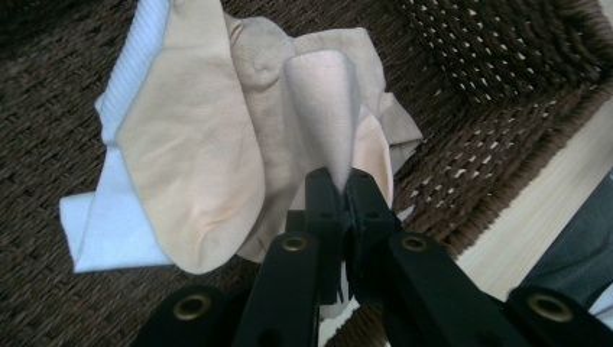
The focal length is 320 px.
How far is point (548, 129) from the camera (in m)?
0.170
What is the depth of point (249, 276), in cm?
22.4
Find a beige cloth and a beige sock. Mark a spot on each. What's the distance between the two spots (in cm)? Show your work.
Beige cloth: at (262, 106), depth ≈ 20.9 cm
Beige sock: at (185, 136), depth ≈ 19.0 cm
Offset across the image ≈ 4.9 cm
Depth offset = 20.9 − 19.0 = 1.9 cm
Total distance = √(offset across the image² + depth offset²) = √(4.9² + 1.9²) = 5.3 cm
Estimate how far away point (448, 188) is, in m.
0.188
